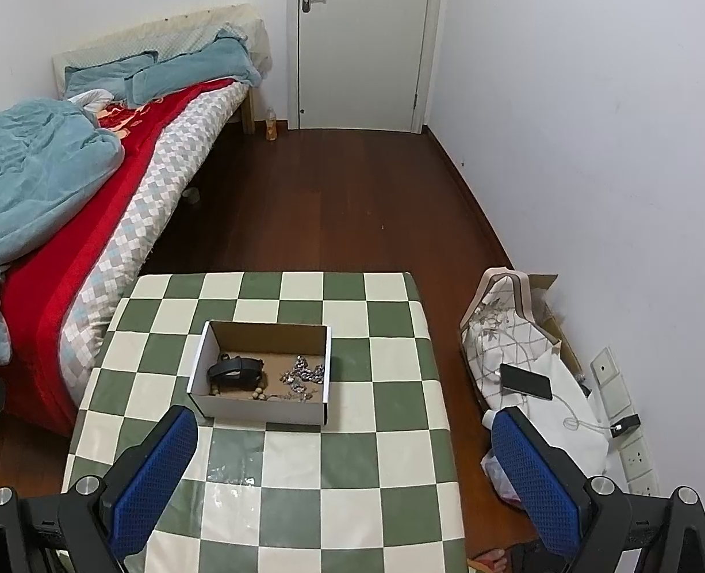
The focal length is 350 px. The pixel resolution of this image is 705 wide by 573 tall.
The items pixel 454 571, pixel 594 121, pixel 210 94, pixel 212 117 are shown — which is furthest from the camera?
pixel 210 94

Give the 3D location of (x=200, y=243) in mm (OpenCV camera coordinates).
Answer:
(-621, -182, 1363)

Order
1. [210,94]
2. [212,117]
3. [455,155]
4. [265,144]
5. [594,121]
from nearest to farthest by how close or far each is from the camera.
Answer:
1. [594,121]
2. [212,117]
3. [210,94]
4. [455,155]
5. [265,144]

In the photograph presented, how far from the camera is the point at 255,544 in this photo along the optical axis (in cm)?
32.8

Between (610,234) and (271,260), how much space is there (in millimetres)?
1129

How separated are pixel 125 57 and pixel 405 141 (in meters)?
1.970

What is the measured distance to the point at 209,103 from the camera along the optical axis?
1327 millimetres

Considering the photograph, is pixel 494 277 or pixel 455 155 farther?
pixel 455 155

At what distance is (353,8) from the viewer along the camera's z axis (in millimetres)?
1665

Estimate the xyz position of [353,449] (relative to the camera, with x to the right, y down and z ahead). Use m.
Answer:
(0.003, 0.213, 0.430)

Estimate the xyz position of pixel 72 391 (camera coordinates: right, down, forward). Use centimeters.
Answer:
(-52.2, 18.7, 48.6)

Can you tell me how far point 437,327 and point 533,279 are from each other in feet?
1.227

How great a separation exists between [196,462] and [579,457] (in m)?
0.738

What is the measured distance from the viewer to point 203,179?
1740 mm

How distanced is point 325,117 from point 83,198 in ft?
6.077

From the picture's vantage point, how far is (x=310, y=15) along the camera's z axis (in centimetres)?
167.7

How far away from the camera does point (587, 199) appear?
81.4 cm

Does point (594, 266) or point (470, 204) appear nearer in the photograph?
point (594, 266)

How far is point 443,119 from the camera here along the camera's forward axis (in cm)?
195.4

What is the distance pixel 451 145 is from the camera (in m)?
1.878

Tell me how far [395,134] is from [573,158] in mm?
1622

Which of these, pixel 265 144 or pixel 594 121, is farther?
pixel 265 144

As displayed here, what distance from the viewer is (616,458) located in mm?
618
